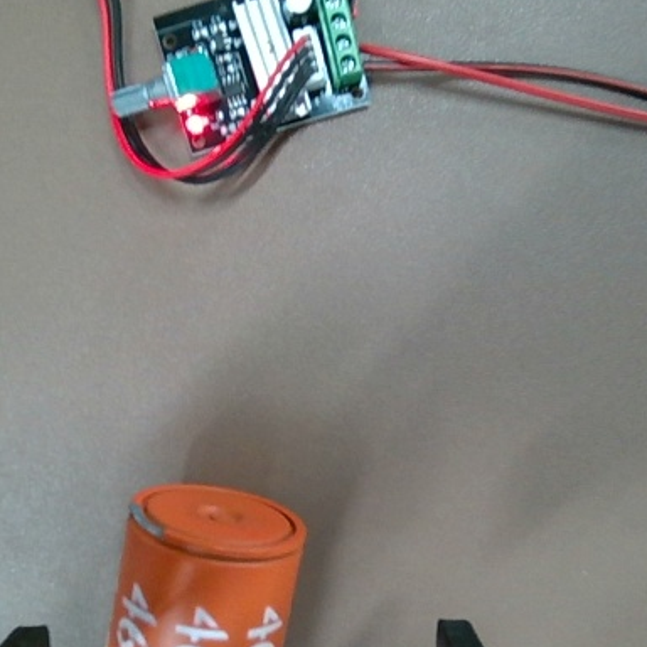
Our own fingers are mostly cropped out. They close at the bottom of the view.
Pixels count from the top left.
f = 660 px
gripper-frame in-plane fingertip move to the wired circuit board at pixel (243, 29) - Left 0 inches / up 6 inches.
